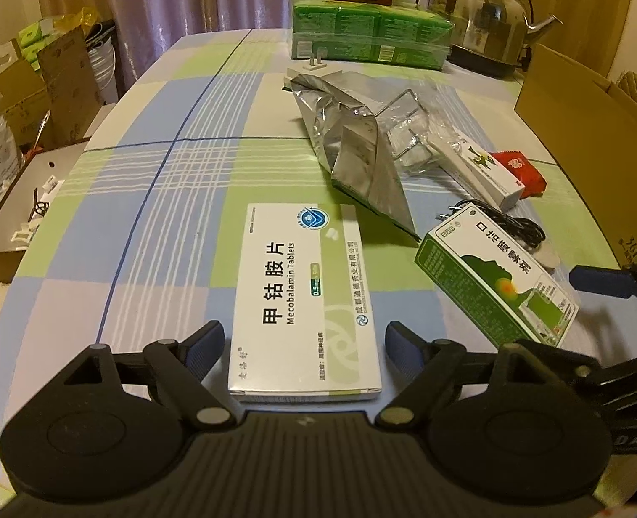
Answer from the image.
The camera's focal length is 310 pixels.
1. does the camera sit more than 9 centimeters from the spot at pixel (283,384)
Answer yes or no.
yes
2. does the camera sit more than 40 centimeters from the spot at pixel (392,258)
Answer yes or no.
no
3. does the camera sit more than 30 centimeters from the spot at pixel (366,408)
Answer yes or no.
no
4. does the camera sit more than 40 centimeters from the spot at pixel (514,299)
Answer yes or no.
no
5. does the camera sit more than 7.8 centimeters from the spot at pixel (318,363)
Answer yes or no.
yes
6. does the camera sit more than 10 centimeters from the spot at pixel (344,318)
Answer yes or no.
yes
